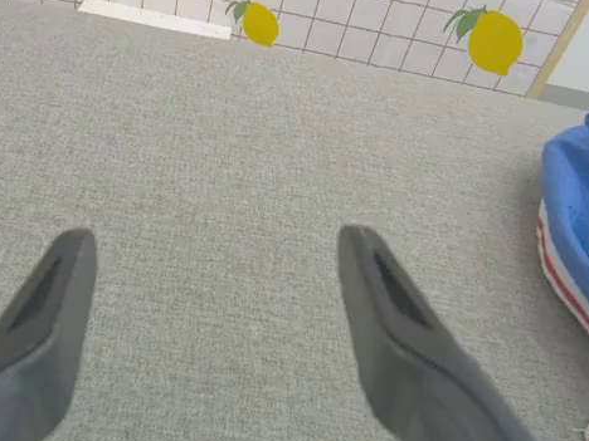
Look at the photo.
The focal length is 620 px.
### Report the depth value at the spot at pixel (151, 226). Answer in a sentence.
It's about 9 inches away.

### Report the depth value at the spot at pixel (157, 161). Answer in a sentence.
It's about 10 inches away.

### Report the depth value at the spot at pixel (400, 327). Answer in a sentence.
It's about 3 inches away.

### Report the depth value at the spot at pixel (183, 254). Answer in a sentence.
It's about 9 inches away.

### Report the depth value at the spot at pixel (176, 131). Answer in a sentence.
It's about 11 inches away.

